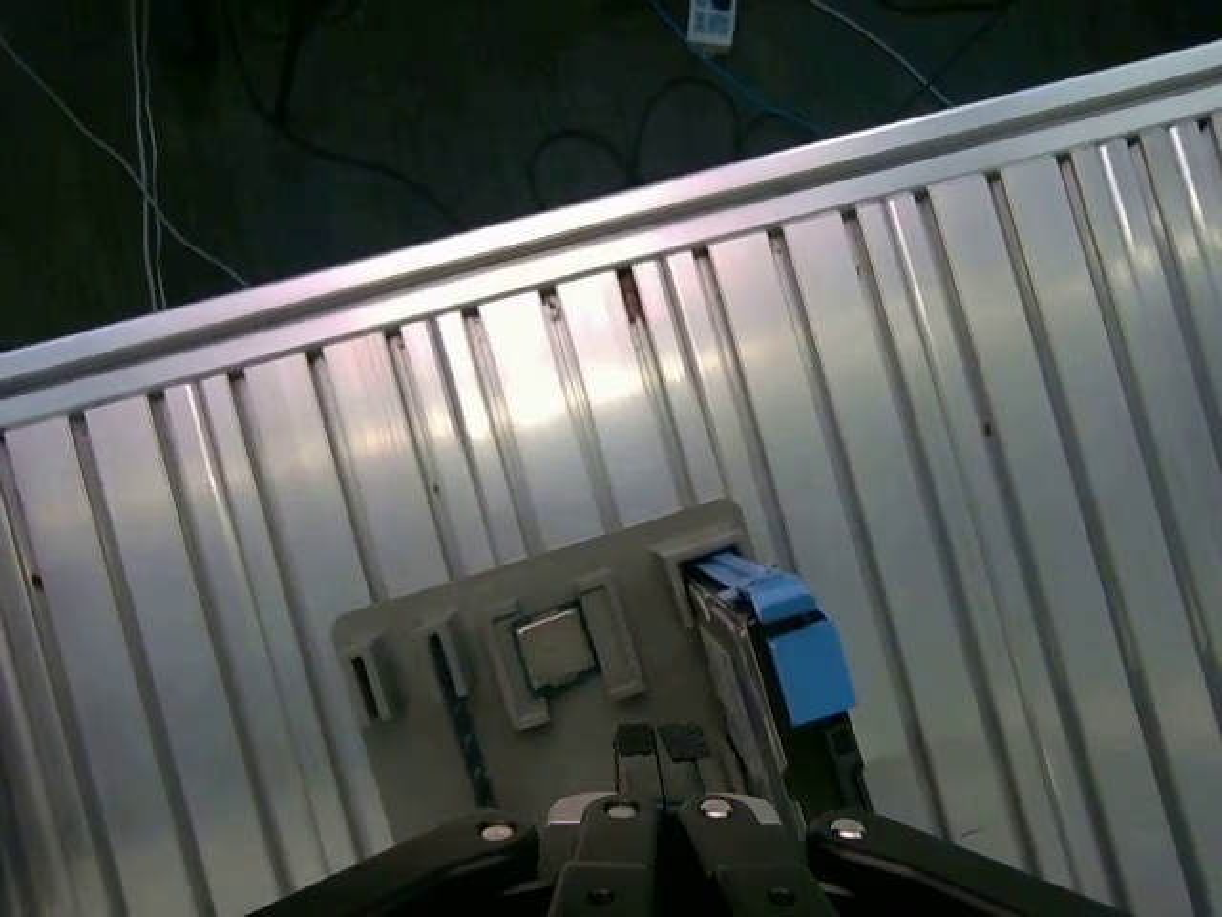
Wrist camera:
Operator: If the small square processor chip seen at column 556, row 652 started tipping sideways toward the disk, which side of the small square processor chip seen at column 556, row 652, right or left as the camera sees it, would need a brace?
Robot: right
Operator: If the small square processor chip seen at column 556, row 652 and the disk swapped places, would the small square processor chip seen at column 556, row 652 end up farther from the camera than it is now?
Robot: no
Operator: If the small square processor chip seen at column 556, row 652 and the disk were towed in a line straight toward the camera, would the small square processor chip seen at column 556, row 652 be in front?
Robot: no
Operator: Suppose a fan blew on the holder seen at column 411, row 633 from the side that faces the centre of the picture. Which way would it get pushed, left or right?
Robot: left
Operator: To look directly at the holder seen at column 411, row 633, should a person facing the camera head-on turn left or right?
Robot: right
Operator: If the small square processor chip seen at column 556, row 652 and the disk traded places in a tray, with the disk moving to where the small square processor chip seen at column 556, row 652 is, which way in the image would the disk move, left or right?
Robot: left
